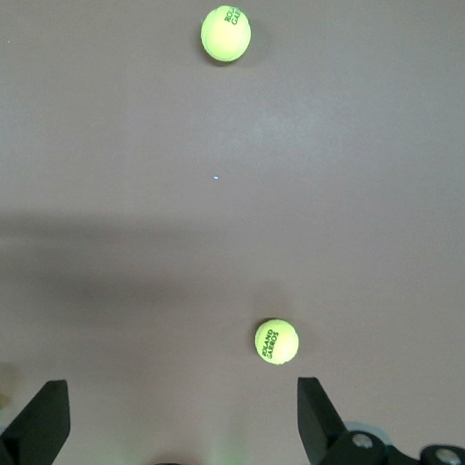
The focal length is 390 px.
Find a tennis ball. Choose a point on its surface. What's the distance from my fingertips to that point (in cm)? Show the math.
Where the fingertips would meet: at (183, 384), depth ≈ 16.4 cm
Tennis ball: at (225, 32), depth ≈ 51.0 cm
Forward = object depth − fingertip depth = 51.0 − 16.4 = 34.6 cm
Right of the fingertips ≈ 3.2 cm
Down from the fingertips ≈ -33.7 cm
Straight-line distance = √(forward² + right² + down²) = √(34.6² + 3.2² + (-33.7)²) = 48.4 cm
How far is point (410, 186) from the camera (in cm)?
60.1
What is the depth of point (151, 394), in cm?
67.5
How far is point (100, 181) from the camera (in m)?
0.608
